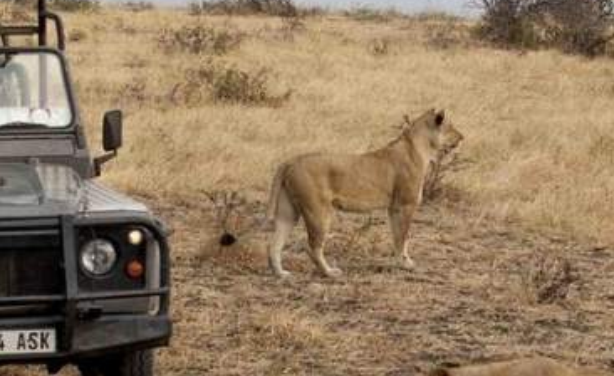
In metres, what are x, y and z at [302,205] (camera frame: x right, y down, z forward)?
(-0.02, 0.10, 11.04)

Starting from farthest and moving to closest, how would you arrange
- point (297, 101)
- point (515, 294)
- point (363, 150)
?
point (297, 101) > point (363, 150) > point (515, 294)

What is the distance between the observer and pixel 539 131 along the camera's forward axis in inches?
685

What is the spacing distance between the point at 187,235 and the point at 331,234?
102cm

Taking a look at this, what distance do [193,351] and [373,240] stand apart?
372cm

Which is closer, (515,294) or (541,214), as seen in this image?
(515,294)

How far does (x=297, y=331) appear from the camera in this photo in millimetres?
9290

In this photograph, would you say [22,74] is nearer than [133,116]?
Yes

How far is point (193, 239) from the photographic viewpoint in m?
12.2

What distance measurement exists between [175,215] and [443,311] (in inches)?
136

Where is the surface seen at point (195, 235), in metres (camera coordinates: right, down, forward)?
(-0.72, 0.31, 12.29)

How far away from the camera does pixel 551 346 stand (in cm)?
927

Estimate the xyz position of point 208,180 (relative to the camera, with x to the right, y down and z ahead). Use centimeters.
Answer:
(-74, -6, 1440)

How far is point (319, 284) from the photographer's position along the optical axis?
10.9m

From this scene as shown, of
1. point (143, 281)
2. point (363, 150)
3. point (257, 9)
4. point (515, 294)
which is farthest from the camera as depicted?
point (257, 9)

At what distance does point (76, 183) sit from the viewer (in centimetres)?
744

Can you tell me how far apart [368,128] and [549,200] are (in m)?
4.45

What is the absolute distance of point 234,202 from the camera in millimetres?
13201

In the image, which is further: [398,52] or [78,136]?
[398,52]

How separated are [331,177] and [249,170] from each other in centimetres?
385

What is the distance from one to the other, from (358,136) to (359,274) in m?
6.16

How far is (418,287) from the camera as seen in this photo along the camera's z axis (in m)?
10.8

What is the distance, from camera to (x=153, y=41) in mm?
25702
